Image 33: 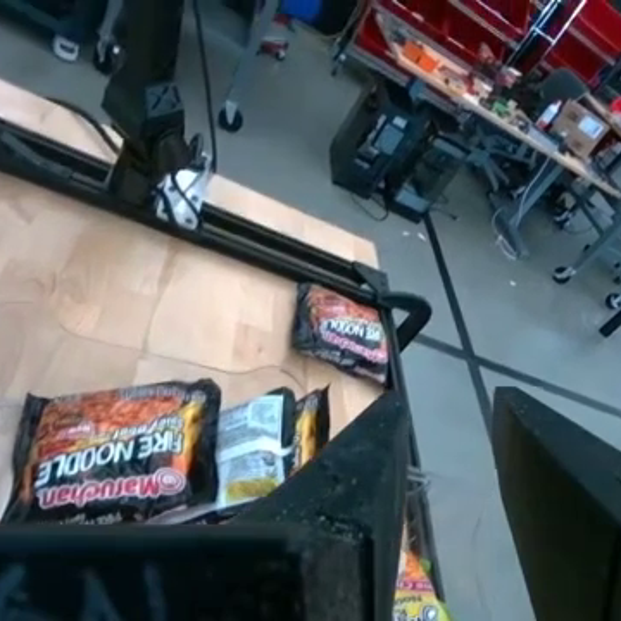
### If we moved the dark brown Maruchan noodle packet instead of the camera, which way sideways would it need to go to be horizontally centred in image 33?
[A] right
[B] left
[A] right

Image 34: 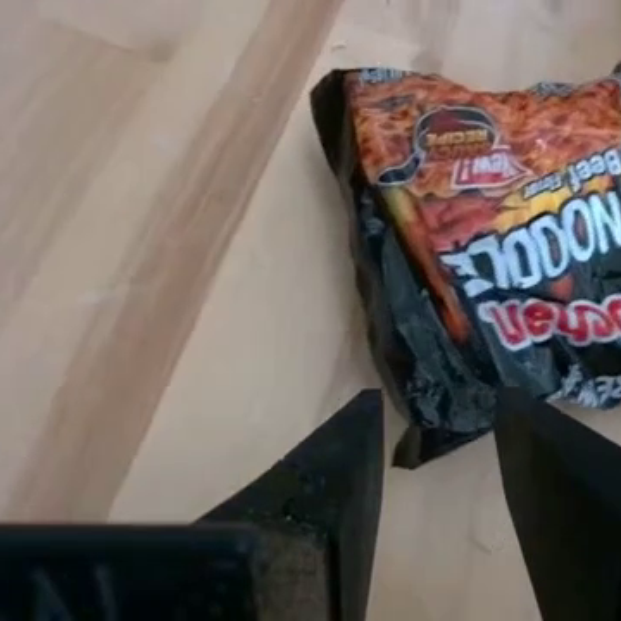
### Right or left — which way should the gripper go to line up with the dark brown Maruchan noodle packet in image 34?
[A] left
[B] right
[B] right

